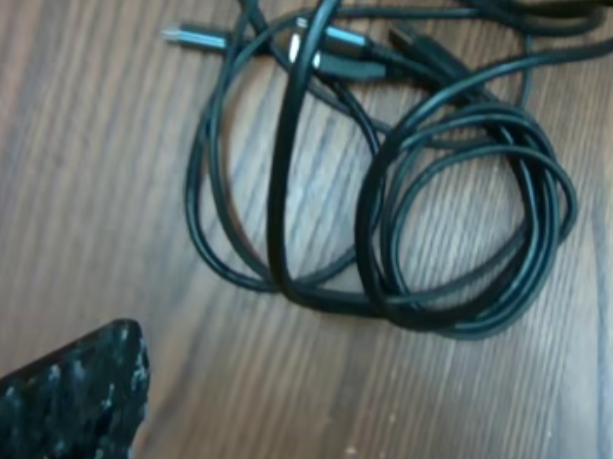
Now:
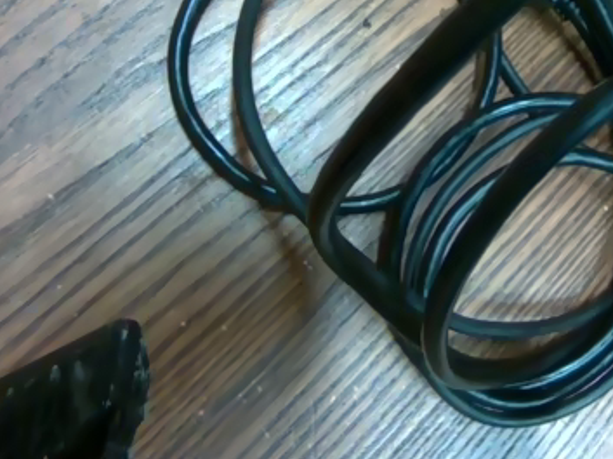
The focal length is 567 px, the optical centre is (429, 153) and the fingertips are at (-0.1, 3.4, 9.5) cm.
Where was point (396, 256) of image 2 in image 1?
[371, 279]
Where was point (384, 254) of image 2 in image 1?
[365, 284]
